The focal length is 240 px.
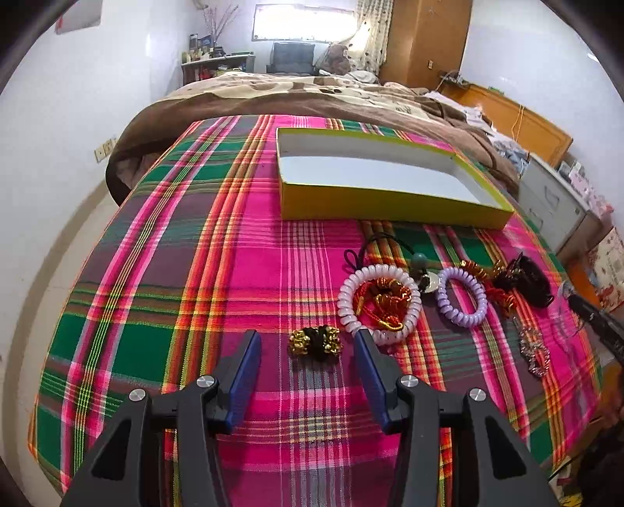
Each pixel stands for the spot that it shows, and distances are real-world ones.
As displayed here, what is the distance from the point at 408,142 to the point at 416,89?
7.121 ft

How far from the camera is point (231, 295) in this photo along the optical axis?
0.144 metres

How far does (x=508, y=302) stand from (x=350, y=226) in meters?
0.149

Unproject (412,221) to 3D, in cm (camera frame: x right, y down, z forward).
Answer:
(9.7, -4.9, 20.8)

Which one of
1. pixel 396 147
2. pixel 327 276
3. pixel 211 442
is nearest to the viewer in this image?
pixel 211 442

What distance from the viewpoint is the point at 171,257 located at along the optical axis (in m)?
0.156

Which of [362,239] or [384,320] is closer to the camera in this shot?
[384,320]

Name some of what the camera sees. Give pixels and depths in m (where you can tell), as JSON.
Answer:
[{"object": "yellow box", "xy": [386, 201], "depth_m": 0.184}, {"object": "purple coil bracelet", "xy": [462, 297]}, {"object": "beaded clip", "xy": [536, 355]}, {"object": "white coil bracelet", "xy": [378, 304]}, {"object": "small gold-and-black hair tie", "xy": [315, 340]}]

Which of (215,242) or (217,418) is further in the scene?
(215,242)

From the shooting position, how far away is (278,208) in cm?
20.2

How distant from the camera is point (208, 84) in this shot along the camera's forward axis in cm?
74.5

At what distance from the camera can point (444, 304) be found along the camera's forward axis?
147 mm

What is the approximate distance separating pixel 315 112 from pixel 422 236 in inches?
26.53

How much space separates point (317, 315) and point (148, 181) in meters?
0.243

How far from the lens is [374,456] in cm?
9.0

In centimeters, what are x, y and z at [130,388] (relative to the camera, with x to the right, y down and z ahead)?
(-9.9, 6.4, 9.4)

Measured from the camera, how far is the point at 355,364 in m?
0.124

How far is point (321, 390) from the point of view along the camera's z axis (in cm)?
11.3
